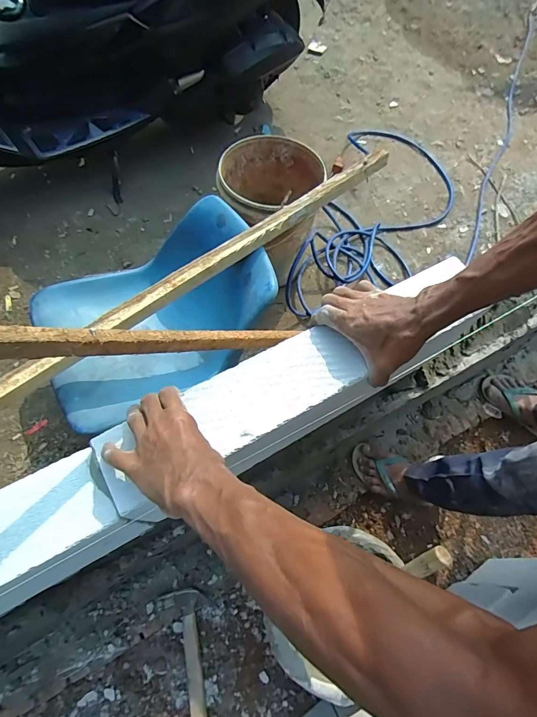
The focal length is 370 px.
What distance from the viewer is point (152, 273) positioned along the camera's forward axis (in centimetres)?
104.7

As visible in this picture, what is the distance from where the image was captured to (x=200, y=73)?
4.197 feet

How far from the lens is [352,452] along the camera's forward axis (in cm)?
99.9

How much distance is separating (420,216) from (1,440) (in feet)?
5.603

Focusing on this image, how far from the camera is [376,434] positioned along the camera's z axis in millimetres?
1027

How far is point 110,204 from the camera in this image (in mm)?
1517

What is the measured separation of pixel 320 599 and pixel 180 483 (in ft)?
0.520

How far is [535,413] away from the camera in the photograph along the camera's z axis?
101.2 centimetres

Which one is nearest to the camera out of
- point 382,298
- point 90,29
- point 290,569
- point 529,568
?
point 290,569

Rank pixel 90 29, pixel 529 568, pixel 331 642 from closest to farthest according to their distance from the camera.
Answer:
pixel 331 642, pixel 529 568, pixel 90 29

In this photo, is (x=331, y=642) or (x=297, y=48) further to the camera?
(x=297, y=48)

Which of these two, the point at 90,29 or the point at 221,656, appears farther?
the point at 90,29

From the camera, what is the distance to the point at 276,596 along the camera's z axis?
8.78 inches

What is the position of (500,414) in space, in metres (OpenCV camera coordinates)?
(0.682, 0.167, 1.086)

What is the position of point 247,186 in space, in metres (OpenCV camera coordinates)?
(-0.069, -0.572, 1.252)

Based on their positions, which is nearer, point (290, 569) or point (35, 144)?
point (290, 569)

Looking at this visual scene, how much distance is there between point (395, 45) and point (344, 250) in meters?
1.582

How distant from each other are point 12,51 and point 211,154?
77.7cm

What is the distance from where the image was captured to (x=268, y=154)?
46.27 inches

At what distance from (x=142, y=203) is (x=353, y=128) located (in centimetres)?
107.1

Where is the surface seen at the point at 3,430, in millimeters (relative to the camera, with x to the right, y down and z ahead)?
(-764, 208, 1066)

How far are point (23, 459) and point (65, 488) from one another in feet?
2.502

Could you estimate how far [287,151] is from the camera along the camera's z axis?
46.26 inches
